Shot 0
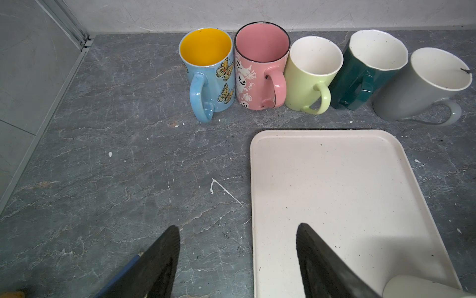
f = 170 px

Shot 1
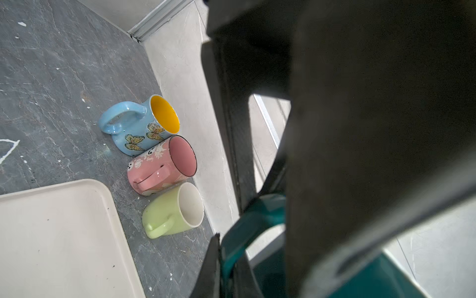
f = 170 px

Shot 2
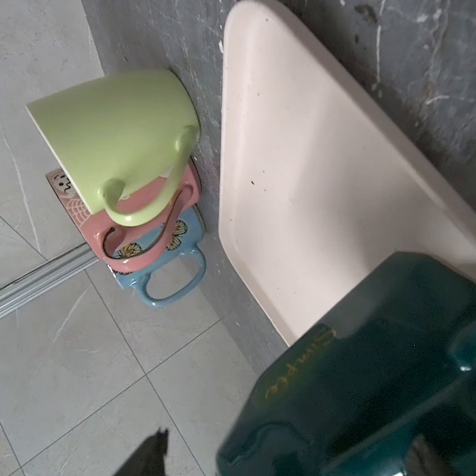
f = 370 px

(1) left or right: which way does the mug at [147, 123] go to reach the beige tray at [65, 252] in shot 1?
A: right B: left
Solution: B: left
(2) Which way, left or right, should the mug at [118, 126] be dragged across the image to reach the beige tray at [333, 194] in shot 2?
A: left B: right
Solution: B: right
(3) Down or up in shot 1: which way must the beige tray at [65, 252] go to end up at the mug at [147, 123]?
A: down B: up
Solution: B: up
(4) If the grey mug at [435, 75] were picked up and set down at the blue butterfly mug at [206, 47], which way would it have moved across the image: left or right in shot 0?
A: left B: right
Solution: A: left
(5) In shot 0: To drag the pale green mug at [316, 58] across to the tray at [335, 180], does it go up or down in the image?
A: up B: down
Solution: B: down
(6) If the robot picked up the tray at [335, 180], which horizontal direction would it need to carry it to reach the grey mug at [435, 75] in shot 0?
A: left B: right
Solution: B: right
